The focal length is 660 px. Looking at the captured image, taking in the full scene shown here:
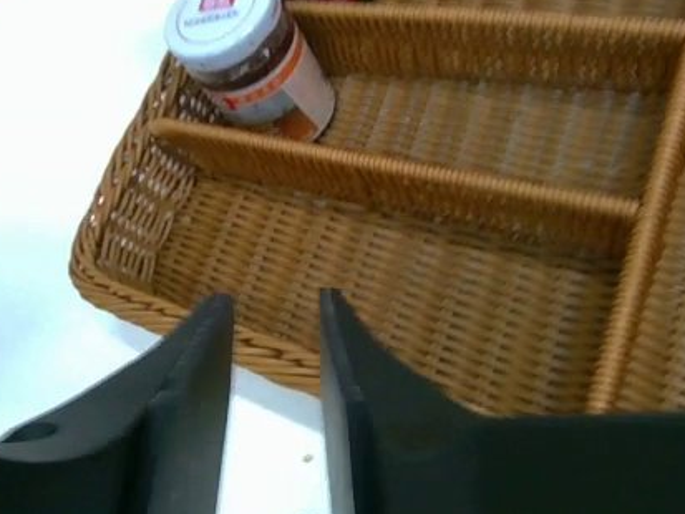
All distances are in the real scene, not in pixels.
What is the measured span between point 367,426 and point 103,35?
525mm

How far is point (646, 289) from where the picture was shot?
0.255m

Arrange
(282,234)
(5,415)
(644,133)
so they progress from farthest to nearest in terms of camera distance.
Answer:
(5,415), (282,234), (644,133)

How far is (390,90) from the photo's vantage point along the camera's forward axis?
37.4cm

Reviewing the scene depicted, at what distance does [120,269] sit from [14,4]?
1.296ft

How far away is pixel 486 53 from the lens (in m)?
0.328

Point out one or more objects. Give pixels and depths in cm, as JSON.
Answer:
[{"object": "short white-lidded red-labelled jar", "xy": [246, 55], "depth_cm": 30.6}]

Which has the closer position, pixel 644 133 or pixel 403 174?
pixel 403 174

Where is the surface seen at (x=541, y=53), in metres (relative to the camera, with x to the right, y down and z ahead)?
(0.095, -0.097, 0.313)

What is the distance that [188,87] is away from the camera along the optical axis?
37.7 centimetres

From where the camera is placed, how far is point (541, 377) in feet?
0.947

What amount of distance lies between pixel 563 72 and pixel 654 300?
11.7cm

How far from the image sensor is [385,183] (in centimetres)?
30.8

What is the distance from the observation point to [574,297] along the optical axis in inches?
11.68

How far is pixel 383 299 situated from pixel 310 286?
4.1cm

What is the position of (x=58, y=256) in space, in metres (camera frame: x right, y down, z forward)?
(-0.194, 0.000, 0.434)

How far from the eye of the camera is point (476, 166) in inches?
13.33

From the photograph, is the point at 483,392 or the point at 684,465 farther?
the point at 483,392
